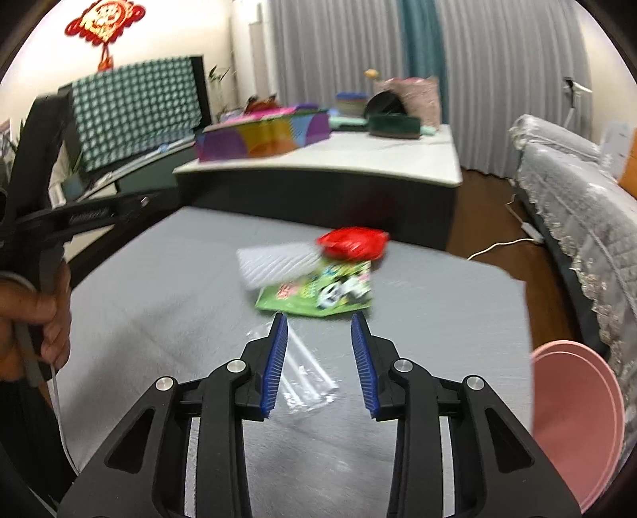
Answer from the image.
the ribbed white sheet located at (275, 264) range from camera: 25.6 cm
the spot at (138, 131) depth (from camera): 103.2 cm
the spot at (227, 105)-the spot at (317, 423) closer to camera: the spot at (317, 423)
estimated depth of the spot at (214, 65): 138.8 cm
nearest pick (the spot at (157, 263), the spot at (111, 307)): the spot at (111, 307)
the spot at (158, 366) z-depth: 19.6 cm
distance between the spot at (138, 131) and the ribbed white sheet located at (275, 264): 153.5 cm
